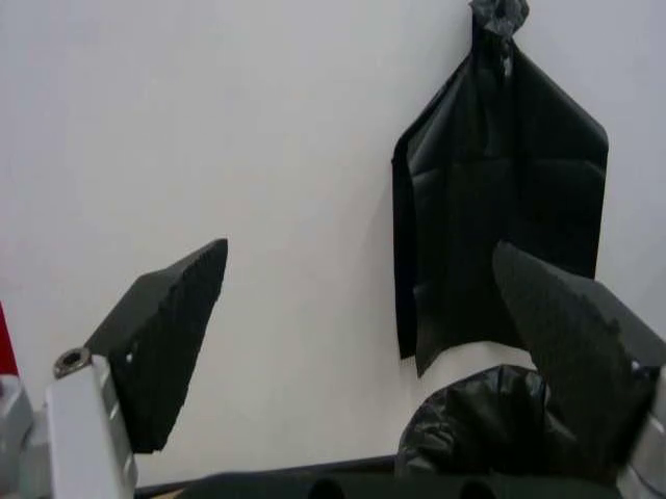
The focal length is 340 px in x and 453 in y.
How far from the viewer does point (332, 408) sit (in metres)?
0.601

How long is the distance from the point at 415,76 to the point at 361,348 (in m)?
0.340

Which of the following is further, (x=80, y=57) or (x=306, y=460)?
(x=306, y=460)

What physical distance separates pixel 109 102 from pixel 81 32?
74 mm

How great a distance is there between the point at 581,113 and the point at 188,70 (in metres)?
0.550

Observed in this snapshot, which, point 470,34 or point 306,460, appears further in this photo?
point 306,460

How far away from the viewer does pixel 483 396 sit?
372mm

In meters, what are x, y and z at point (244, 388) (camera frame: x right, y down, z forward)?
(-0.152, 0.177, 0.582)

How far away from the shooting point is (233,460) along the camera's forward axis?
23.94 inches

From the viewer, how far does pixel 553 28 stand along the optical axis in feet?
1.647

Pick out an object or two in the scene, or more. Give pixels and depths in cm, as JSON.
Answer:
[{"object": "garbage bag", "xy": [489, 428], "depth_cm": 36.5}]

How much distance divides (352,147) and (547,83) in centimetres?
28.1

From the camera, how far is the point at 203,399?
22.86 inches

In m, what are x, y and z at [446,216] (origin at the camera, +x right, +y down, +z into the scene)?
(0.176, -0.040, 0.514)

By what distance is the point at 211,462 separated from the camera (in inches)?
23.87

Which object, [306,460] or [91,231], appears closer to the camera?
[91,231]

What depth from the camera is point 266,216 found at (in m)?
0.528

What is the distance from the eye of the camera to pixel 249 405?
1.934ft
